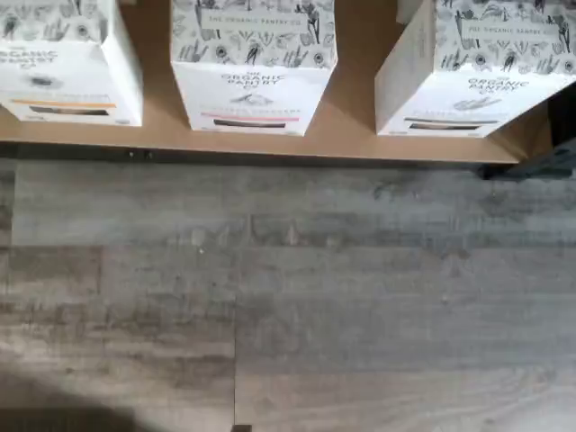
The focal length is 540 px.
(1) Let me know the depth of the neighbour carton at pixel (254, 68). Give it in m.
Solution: 0.401
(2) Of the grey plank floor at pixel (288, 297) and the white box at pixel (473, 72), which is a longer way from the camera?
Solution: grey plank floor
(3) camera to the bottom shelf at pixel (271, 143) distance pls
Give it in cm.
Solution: 57.8
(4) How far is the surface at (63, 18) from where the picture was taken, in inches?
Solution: 15.1
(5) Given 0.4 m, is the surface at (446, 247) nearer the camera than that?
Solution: Nope
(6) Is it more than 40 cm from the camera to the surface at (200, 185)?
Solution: Yep
